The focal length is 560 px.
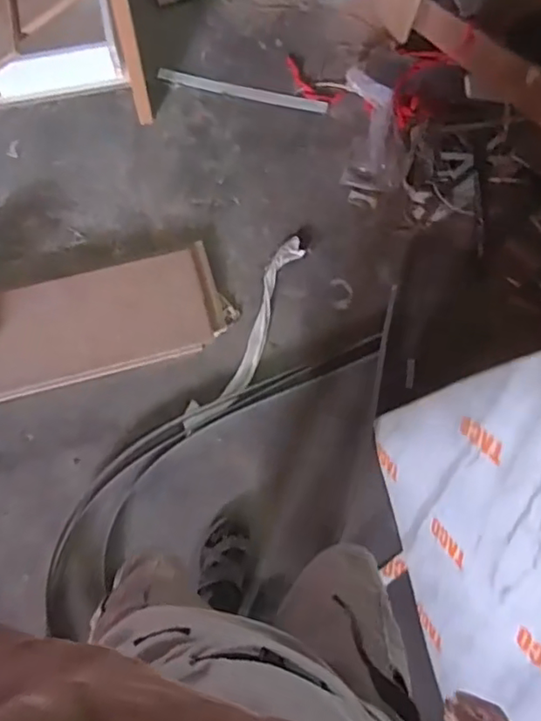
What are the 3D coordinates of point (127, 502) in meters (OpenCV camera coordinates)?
(-0.368, 0.359, 1.418)

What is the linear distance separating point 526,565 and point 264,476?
660 mm

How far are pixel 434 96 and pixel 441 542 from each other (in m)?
1.328

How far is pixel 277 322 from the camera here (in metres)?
1.575

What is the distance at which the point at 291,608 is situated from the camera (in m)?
0.820

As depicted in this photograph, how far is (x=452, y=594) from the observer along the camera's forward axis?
1244mm

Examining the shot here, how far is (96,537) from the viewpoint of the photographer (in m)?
1.396

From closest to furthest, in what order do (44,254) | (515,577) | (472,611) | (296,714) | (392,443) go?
(296,714), (515,577), (472,611), (392,443), (44,254)

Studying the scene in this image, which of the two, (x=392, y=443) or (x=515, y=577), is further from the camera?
(x=392, y=443)

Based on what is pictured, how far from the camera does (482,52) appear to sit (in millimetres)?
1462

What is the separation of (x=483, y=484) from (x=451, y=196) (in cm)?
95.4

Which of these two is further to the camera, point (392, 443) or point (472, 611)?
point (392, 443)

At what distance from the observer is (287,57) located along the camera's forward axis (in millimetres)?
1857

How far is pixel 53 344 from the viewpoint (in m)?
1.474

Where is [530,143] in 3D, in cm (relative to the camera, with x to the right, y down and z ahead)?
(78.5, -66.5, 171.0)

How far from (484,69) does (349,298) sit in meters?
0.688

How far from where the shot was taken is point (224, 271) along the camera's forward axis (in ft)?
5.226

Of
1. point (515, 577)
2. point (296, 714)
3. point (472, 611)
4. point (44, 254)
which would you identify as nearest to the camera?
point (296, 714)

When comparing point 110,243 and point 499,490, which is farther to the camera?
point 110,243

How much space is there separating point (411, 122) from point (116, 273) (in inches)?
40.31

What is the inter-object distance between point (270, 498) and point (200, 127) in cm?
116.9

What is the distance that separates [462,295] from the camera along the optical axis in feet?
5.468

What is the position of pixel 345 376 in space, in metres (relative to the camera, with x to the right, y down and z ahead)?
(0.199, 0.038, 1.519)
